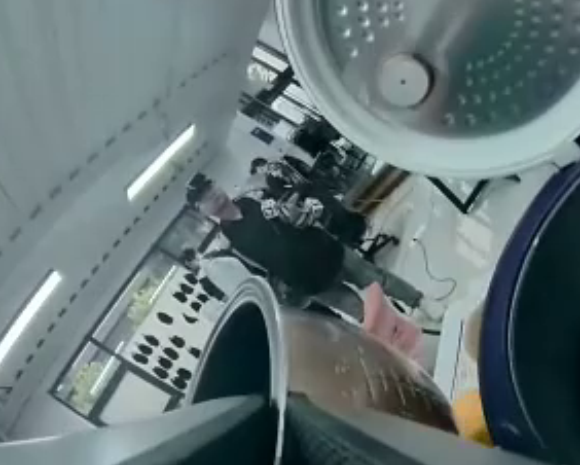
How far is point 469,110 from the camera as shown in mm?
221

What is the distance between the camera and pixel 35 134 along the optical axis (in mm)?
1768

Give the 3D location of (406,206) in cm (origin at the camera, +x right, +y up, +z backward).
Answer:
(121.9, 27.5, -315.1)

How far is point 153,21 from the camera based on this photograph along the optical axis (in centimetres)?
223.2

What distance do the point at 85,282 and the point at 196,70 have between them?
3.13 metres

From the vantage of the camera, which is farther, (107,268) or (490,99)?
(107,268)

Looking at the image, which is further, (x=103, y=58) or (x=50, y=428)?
(x=50, y=428)

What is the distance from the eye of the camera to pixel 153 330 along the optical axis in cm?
399.1

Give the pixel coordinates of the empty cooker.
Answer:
(556,342)

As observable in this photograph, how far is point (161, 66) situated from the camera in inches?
109.52

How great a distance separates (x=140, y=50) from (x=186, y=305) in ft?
10.93

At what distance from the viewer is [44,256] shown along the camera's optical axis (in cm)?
252.6

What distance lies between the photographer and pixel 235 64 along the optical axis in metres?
4.09

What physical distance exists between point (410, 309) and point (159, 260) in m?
3.85

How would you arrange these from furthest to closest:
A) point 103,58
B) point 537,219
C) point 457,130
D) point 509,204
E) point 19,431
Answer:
point 19,431, point 103,58, point 509,204, point 457,130, point 537,219

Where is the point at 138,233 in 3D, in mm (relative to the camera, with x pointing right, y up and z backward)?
(-2276, -4, -4389)

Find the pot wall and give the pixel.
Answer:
(358, 379)

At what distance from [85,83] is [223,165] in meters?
3.12

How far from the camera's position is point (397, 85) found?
0.23 meters
